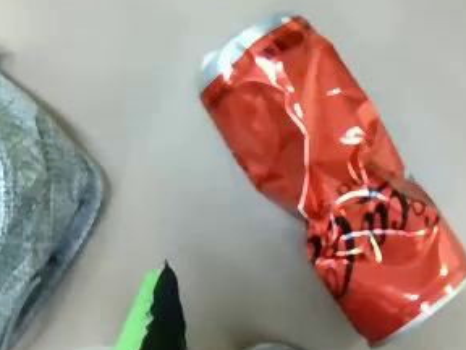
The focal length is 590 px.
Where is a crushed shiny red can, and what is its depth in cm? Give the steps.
Location: (303, 128)
Edge pixels: (238, 36), (430, 313)
Span in the image = sqrt((430 - 238)^2 + (313 - 36)^2) = 337 px
Actual span ≈ 11.9 cm
Depth = focal length * actual span / span in the image = 590 * 11.9 / 337 = 20.8 cm
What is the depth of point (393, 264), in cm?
18.9
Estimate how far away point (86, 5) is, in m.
0.26
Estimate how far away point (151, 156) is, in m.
0.25
